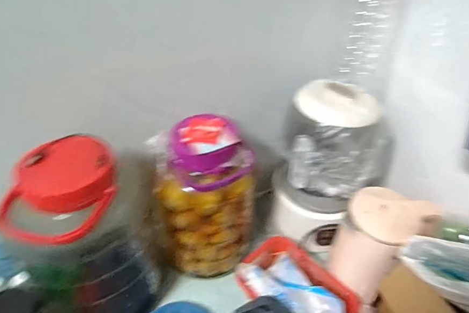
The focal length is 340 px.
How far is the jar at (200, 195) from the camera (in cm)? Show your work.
Opposite edges: (195, 114), (217, 276)
True size ≈ 32.5 cm
Size in pixels = √((217 − 195)² + (276 − 114)²) = 163 px
Distance from the camera = focal length × true size ÷ size in pixels = 340 × 32.5 ÷ 163 = 67.8 cm
